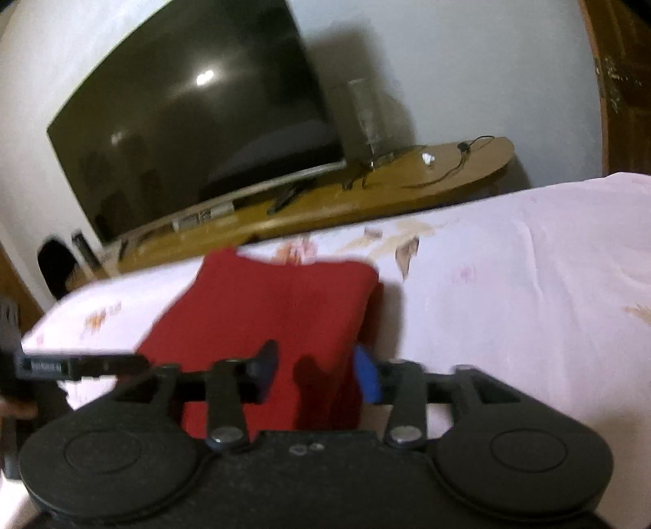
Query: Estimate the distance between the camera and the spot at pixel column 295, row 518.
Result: 3.6 centimeters
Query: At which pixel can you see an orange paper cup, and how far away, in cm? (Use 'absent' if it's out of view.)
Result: absent
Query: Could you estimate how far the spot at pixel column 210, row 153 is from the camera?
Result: 83.8 centimeters
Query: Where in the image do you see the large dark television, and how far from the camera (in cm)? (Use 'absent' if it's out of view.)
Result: column 195, row 118, 77.0 centimeters
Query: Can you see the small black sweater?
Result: nope
